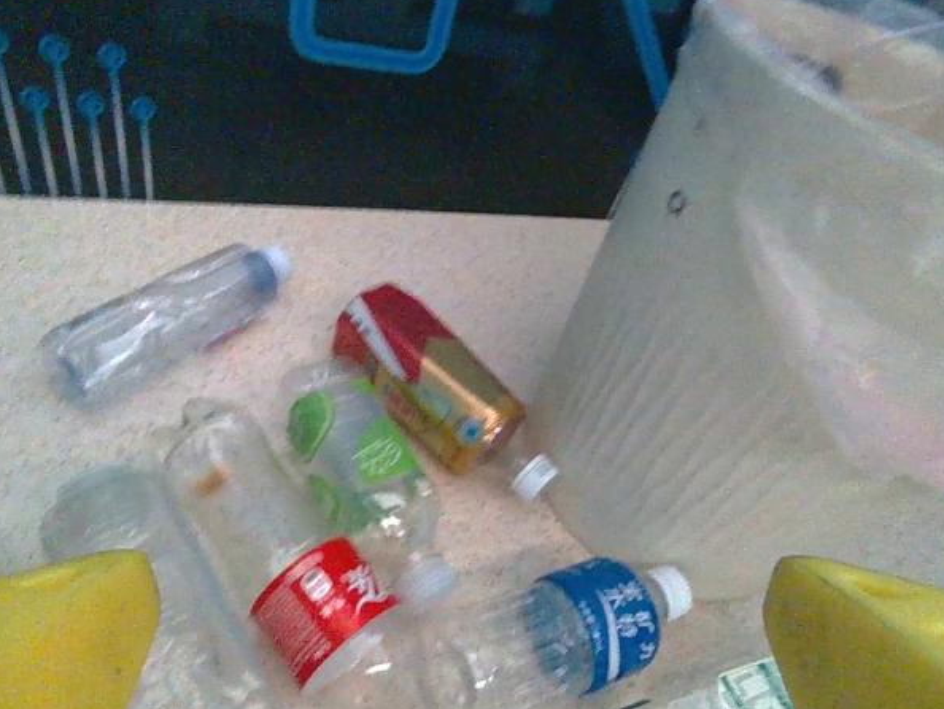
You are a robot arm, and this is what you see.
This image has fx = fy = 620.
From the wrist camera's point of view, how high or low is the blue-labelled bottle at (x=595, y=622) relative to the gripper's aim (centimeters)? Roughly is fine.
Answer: down by 19
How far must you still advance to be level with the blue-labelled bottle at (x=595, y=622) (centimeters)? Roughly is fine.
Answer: 15
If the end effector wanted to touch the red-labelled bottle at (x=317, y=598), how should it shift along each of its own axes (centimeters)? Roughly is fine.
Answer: left by 7 / down by 16 / forward by 14
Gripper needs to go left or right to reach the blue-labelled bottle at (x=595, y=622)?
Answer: right
